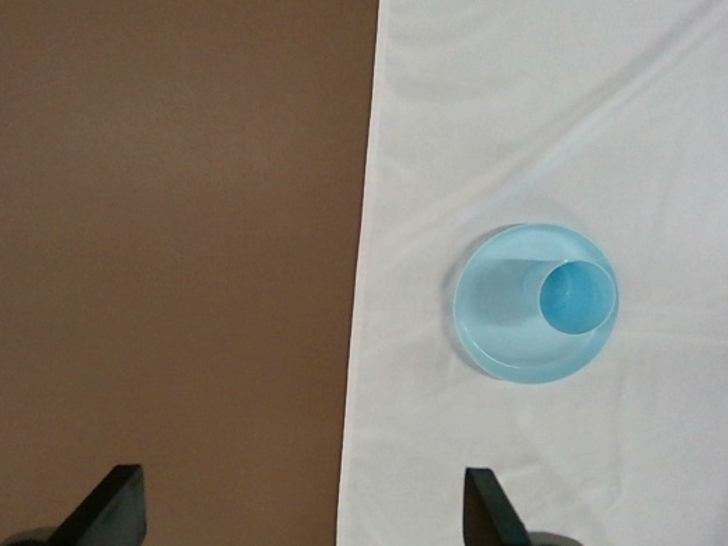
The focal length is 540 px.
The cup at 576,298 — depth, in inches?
Roughly 23.4 inches.

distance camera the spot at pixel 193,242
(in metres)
Roughly 0.619 metres.

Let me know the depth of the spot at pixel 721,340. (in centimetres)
Roughly 64.3 centimetres.

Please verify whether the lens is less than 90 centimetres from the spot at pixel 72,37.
Yes.

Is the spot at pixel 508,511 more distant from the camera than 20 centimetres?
No.

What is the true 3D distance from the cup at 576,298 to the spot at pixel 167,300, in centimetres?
Roughly 46.1 centimetres.

